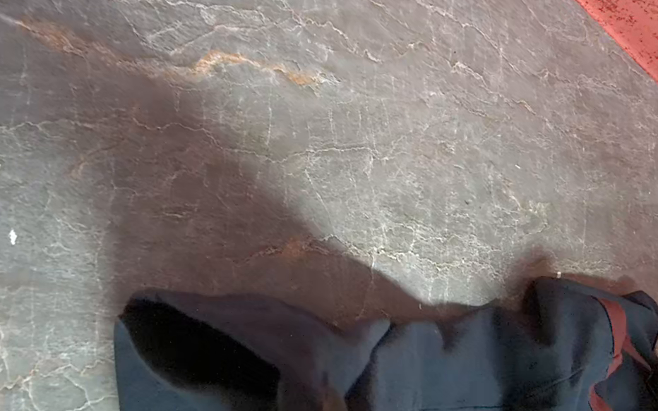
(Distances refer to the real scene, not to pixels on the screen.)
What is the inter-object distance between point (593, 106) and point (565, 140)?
0.07 metres

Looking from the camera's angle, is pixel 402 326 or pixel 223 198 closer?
pixel 223 198

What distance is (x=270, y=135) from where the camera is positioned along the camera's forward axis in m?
0.28

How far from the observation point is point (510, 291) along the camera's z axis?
1.321ft

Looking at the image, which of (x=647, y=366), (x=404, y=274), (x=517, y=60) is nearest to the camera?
(x=404, y=274)

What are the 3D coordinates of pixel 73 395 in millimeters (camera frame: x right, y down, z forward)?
(-115, 78, 218)

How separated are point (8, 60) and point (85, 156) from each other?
5.3 centimetres

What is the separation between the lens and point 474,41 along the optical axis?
0.41 m

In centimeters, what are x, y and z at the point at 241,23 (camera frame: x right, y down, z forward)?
(-5.4, -10.4, 27.8)

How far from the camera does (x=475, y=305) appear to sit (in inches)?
14.85

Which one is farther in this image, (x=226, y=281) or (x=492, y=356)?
(x=492, y=356)

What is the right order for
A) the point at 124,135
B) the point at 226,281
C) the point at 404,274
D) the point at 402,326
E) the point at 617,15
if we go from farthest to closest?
the point at 617,15 → the point at 404,274 → the point at 402,326 → the point at 226,281 → the point at 124,135

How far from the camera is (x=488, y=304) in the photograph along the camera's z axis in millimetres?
385

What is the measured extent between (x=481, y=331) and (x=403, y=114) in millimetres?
154

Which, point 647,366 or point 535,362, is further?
point 647,366

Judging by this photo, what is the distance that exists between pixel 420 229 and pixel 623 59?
15.49 inches

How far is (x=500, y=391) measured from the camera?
35.2cm

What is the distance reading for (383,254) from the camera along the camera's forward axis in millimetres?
328

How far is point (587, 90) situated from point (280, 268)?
1.324 feet

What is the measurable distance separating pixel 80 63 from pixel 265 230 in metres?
0.13

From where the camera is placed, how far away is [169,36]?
252 mm

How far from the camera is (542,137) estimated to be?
45.2 cm

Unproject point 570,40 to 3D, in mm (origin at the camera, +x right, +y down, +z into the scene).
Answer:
(253, -165, 499)
